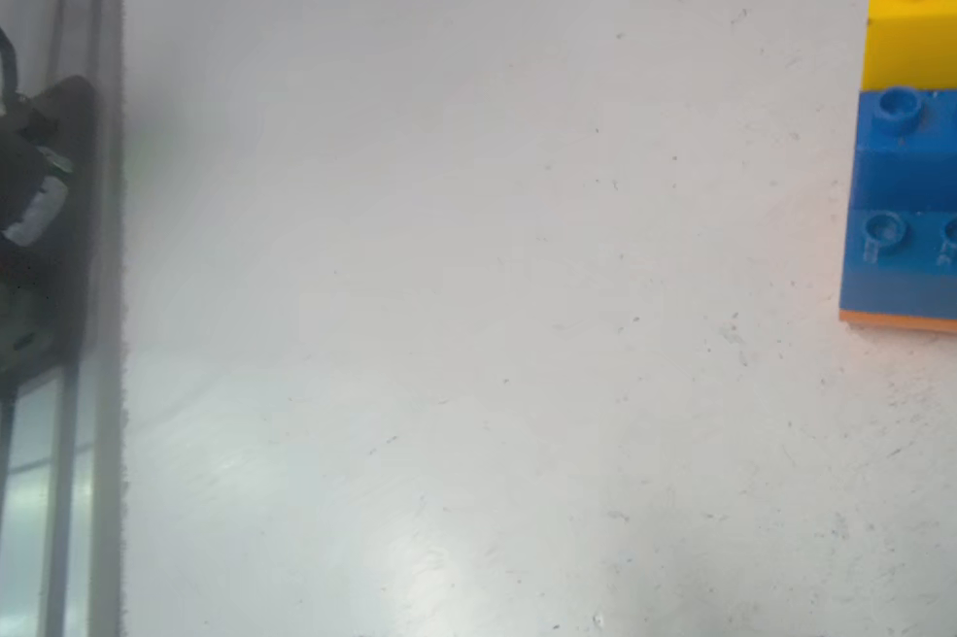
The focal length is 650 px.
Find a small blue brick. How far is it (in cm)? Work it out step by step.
Location: (916, 258)
Edge pixels: (917, 315), (923, 212)
Size in pixels = √((923 − 917)² + (315 − 212)²) = 103 px
Actual size ≈ 2.4 cm
Depth = focal length × actual size / size in pixels = 650 × 2.4 / 103 = 15.1 cm
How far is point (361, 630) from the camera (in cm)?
17.4
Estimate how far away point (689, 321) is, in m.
0.190
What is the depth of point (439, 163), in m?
0.257
